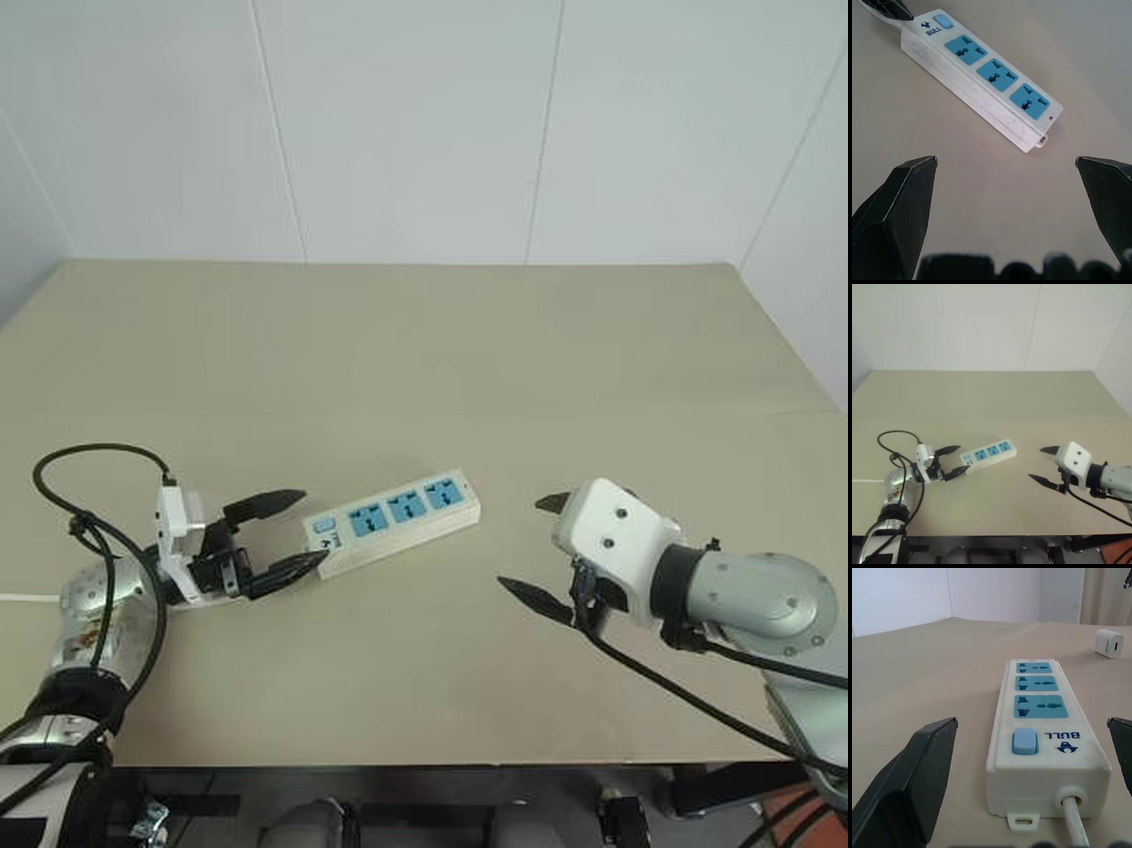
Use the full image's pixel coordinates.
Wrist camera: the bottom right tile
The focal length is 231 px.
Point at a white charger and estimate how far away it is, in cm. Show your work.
Location: (1109, 643)
Endpoints: (1095, 641), (1122, 646)
Size in pixels = √((1122 − 1095)² + (646 − 641)²) = 27 px
Physical size ≈ 4.3 cm
Distance from the camera = focal length × physical size ÷ size in pixels = 231 × 4.3 ÷ 27 = 36.8 cm
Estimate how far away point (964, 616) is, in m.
0.83
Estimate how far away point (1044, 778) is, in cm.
9.9
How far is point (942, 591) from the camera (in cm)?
72.8
